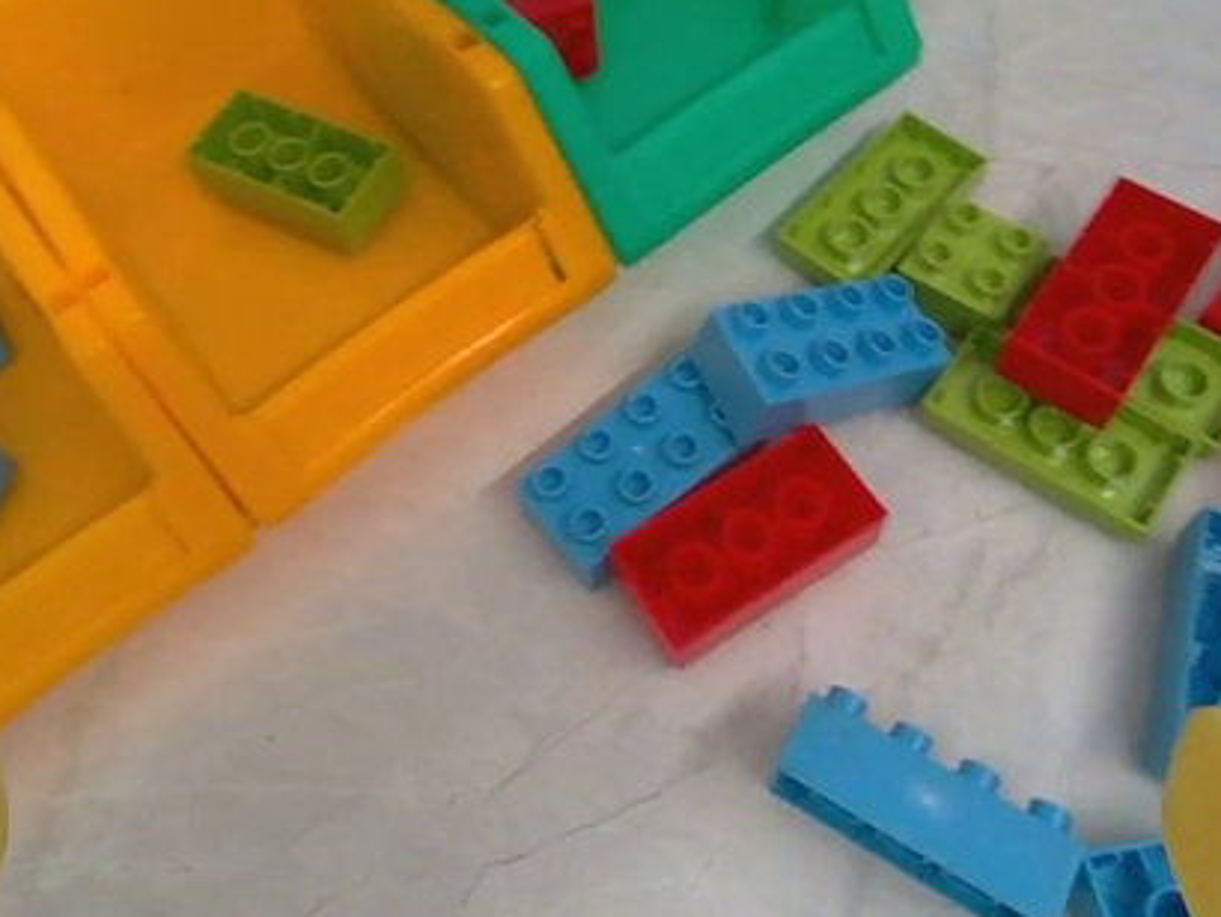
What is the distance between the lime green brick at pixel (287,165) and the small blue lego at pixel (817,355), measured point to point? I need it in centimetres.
18 centimetres
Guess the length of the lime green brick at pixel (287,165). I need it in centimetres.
7 centimetres
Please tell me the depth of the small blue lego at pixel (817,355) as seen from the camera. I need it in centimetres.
30 centimetres
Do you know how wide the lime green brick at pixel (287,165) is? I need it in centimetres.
4 centimetres
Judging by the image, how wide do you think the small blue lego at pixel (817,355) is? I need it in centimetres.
3 centimetres
